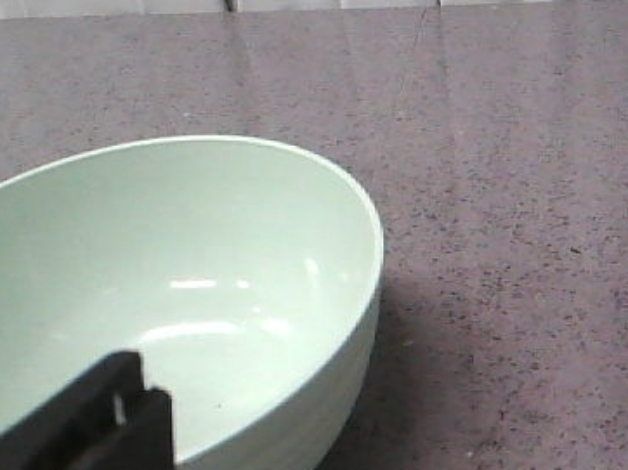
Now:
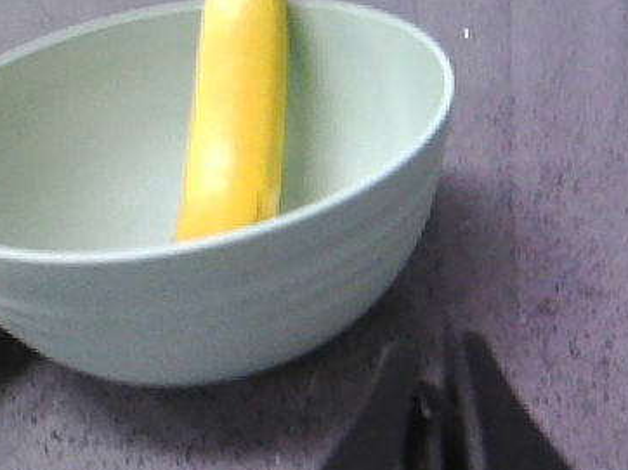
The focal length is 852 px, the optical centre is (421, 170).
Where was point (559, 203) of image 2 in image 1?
[500, 313]
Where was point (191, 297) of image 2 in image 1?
out of view
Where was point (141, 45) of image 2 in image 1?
[66, 191]
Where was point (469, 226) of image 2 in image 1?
[412, 345]
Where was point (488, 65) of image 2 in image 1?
[424, 149]
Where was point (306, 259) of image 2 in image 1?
[242, 463]
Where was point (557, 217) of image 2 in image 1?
[499, 329]
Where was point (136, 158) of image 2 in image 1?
[68, 304]
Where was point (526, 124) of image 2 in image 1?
[464, 218]
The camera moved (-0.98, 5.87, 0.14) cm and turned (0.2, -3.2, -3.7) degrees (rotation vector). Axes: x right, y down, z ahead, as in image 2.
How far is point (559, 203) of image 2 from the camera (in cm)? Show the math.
Same point in image 1: (500, 313)
Lens distortion: small
With the camera's turn undone = (500, 313) rotated by (-0.2, 3.2, 3.7) degrees = (539, 323)
Parallax in y = 323 − 203 = 120 px
Pixels from centre = 323 − 170 = 153 px
Depth = (focal length × move down − pixels from centre × move ahead) / parallax = (852 × 5.87 − 153 × 0.14) / 120 = (5001.24 − 21.42) / 120 = 4979.82 / 120 = 41.5 cm
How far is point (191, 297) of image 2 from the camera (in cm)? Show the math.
Same point in image 1: out of view, so can't triangulate
Depth ≈ 25.0 cm
